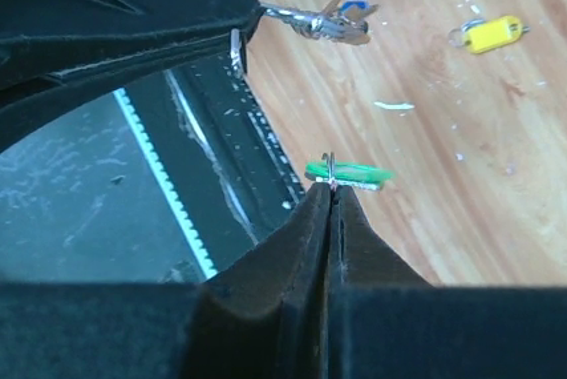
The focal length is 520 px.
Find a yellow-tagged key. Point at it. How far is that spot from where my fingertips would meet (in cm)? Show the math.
Where the fingertips would meet: pixel (332, 197), depth ~ 14.9 cm
Yellow-tagged key: pixel (484, 36), depth ~ 43.1 cm
Forward = object depth - fingertip depth = 43.1 - 14.9 = 28.2 cm
Right of the fingertips ~ 11.4 cm
Down from the fingertips ~ -9.7 cm
Straight-line distance = sqrt(forward**2 + right**2 + down**2) = sqrt(28.2**2 + 11.4**2 + (-9.7)**2) = 31.9 cm
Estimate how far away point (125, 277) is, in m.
0.524
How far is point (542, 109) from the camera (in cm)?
42.8
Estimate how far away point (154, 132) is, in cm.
51.3
